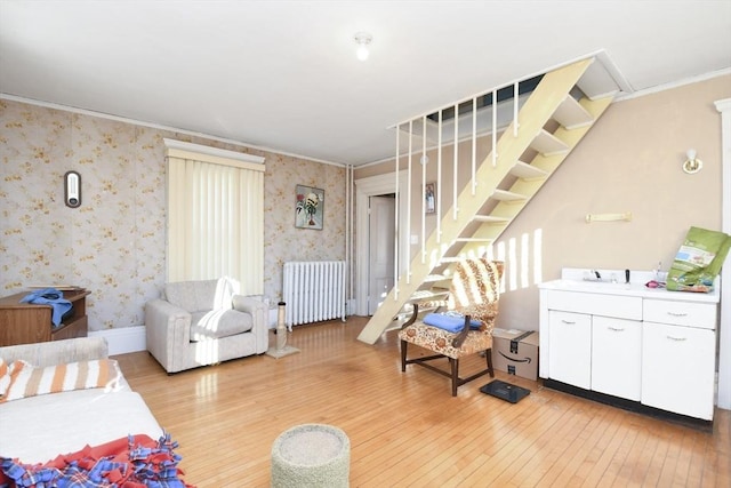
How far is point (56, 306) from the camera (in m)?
2.61
